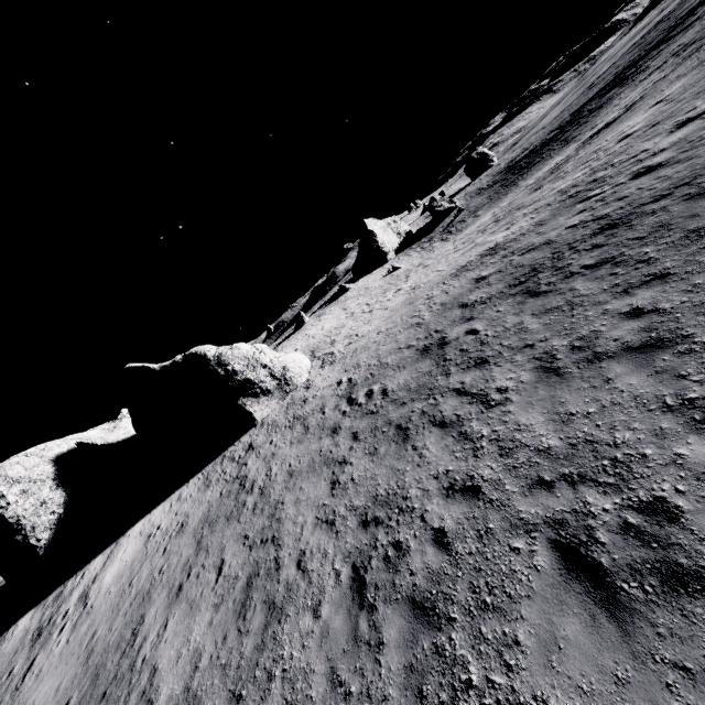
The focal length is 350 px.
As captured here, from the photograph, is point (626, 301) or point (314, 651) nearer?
point (314, 651)

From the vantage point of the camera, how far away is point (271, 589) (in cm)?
855

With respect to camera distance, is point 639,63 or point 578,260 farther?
point 639,63

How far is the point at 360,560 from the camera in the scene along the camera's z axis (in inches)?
287

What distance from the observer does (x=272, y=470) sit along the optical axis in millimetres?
14258

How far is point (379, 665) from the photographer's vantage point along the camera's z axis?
5301 mm

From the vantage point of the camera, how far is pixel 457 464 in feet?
24.2

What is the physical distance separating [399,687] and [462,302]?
41.3 ft

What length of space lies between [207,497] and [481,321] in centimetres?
1445

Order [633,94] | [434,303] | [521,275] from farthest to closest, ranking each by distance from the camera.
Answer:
[633,94] > [434,303] > [521,275]

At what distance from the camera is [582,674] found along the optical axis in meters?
3.68

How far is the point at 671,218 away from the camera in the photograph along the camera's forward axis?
8.51m

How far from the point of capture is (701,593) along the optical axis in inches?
138

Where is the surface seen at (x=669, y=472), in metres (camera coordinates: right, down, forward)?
(4.04, 1.53, 4.50)

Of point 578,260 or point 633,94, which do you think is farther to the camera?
point 633,94

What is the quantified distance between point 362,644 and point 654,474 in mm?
5081

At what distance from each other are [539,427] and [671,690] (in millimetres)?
3806

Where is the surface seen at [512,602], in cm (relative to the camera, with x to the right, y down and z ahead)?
(212, 330, 467)

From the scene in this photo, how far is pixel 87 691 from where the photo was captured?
10.5 metres

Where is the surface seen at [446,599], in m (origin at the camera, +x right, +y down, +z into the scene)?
(1.43, 3.74, 5.34)

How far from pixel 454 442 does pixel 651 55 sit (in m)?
45.1

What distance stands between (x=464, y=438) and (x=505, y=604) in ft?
11.4

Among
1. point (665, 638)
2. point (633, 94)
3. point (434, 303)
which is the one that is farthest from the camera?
point (633, 94)
